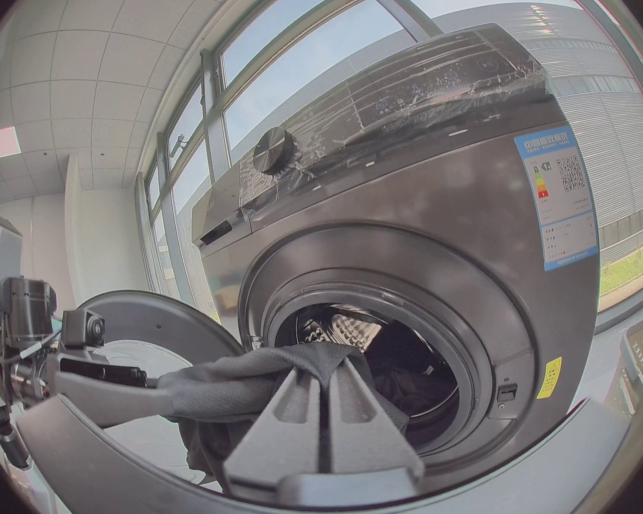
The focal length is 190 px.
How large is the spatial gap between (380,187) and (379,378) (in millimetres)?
434

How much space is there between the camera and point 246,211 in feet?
0.832

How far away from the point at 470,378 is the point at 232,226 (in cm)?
37.2

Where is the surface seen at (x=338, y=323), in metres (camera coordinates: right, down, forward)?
(0.055, 0.217, 0.605)

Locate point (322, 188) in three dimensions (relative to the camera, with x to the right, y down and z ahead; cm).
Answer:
(0.1, -7.1, 19.0)

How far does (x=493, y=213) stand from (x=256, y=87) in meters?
1.693

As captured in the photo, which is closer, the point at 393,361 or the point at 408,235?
the point at 408,235

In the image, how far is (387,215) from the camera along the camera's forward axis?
0.164m

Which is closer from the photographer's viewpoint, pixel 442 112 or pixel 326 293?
pixel 442 112

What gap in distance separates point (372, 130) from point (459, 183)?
0.283 feet

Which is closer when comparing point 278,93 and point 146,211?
point 278,93

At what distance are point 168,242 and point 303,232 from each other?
2699 millimetres

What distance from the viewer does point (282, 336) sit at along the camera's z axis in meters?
0.310

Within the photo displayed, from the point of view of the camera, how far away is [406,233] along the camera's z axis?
162mm

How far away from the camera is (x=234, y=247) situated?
29.6 centimetres

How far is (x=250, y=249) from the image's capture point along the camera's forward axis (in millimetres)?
275

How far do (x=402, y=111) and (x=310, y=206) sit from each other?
0.129m

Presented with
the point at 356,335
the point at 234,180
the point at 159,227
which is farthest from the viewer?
the point at 159,227

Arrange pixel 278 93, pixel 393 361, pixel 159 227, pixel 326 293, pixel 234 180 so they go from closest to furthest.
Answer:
1. pixel 326 293
2. pixel 234 180
3. pixel 393 361
4. pixel 278 93
5. pixel 159 227

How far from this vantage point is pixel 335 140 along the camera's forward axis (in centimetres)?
16.7

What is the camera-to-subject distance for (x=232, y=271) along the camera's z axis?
1.037 ft

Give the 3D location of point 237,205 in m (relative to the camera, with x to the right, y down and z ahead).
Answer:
(-0.123, -0.075, 0.260)

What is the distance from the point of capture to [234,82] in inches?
42.11
